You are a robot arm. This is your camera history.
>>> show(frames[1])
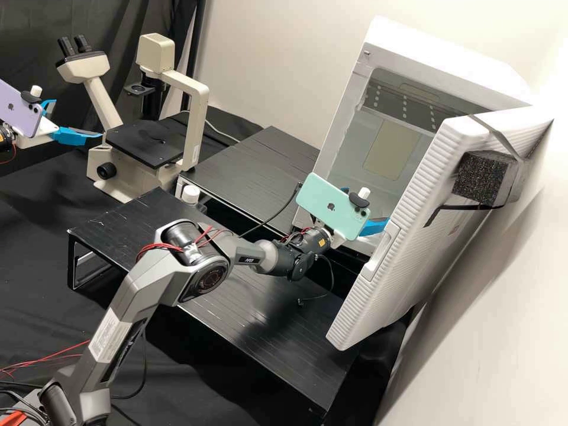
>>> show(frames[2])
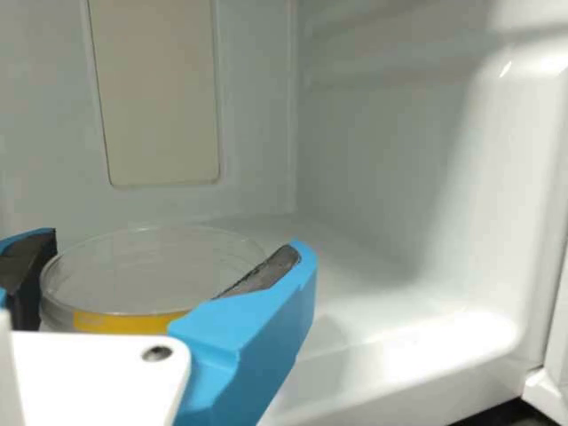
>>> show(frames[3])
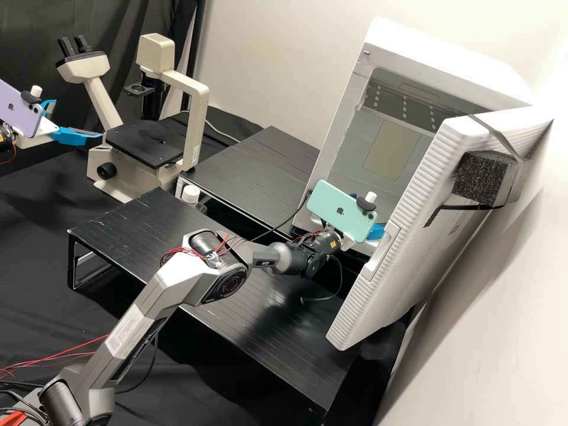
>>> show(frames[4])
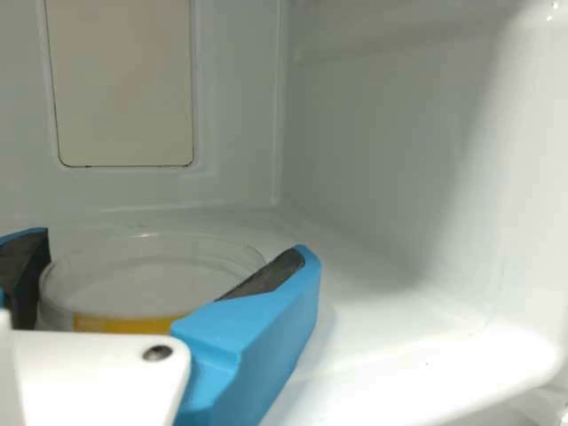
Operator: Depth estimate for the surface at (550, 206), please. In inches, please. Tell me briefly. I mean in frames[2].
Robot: Somewhere near 7.1 inches.
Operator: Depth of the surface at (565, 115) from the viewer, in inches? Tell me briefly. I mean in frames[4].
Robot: The camera is 5.3 inches from the surface at (565, 115).
